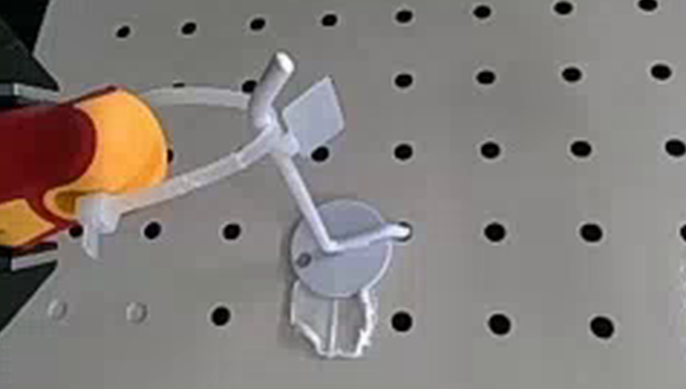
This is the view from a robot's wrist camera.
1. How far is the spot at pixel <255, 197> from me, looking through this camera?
~21.9 cm
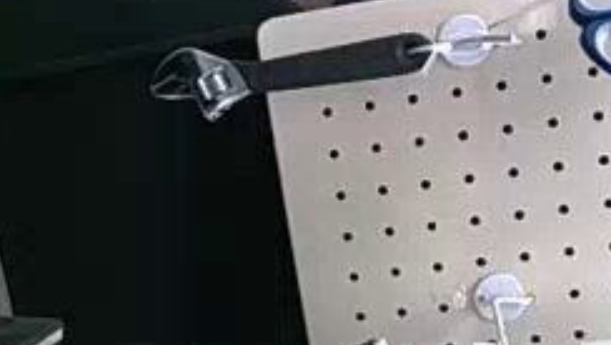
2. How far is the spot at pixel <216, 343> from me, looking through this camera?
~46.3 cm
